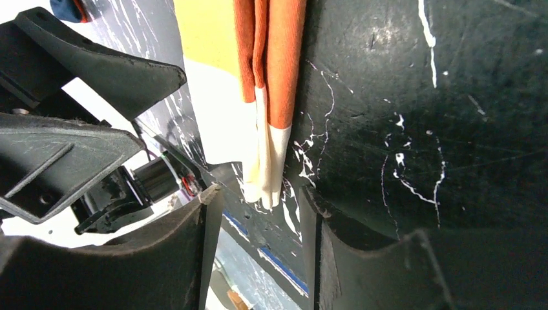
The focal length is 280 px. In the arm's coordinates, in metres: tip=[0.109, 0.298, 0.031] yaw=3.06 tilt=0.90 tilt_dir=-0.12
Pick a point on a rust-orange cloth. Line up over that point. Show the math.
Rust-orange cloth: pixel (240, 33)
Spot straight below the gripper: (267, 185)
Offset right in the image ≈ -0.010 m
Offset up in the image ≈ 0.080 m
Image right, in the arm's axes = (cos(yaw), sin(yaw)) = (cos(3.06), sin(3.06)) = (-0.997, 0.082)
Image up, in the arm's axes = (-sin(yaw), cos(yaw)) = (-0.082, -0.997)
Move = offset right * image right + offset up * image up = -0.010 * (-0.997, 0.082) + 0.080 * (-0.082, -0.997) = (0.003, -0.081) m
New position = tip + move = (0.109, 0.298) + (0.003, -0.081) = (0.112, 0.217) m
Distance to move = sqrt(0.003^2 + (-0.081)^2) = 0.081 m
Lined up to begin with (within 0.02 m)? 0.081 >= 0.02, so no
